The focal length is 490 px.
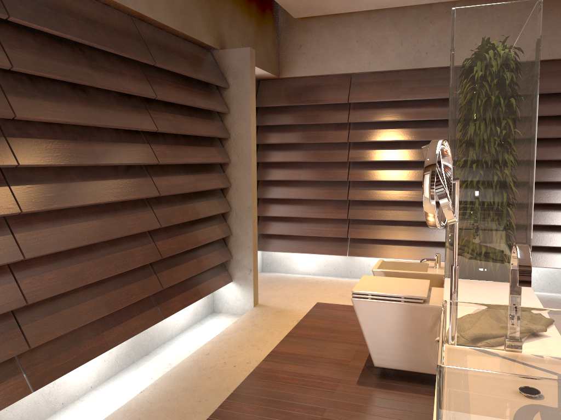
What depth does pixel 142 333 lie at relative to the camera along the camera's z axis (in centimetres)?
304

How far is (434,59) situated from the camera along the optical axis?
4.48 meters

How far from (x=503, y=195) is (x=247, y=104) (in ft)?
6.94

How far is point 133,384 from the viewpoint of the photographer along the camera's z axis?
105 inches

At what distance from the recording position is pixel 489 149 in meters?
2.12

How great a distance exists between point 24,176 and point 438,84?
3.65 m

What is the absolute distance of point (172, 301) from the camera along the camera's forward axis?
3.10 meters

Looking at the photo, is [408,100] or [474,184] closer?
[474,184]

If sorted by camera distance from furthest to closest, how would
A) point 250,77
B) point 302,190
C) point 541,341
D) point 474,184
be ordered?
point 302,190 > point 250,77 > point 474,184 > point 541,341

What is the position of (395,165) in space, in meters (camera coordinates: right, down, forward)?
(1.11, -0.43, 4.69)

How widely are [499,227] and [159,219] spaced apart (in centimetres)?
186

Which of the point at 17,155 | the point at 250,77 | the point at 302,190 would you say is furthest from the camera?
the point at 302,190

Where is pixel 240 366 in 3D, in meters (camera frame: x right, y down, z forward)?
(-0.23, 0.88, 2.74)

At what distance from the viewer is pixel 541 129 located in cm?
421

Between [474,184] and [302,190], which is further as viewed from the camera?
[302,190]

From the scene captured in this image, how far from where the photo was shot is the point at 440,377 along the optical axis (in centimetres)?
81

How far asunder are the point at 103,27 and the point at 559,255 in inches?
159

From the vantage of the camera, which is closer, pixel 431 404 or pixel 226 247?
pixel 431 404

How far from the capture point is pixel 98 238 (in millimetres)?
2386

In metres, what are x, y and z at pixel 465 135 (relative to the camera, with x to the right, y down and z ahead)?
(0.82, -0.33, 2.14)

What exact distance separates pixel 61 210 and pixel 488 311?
1893 millimetres

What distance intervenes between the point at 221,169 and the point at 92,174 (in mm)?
1433

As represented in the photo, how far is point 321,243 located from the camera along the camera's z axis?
16.4ft
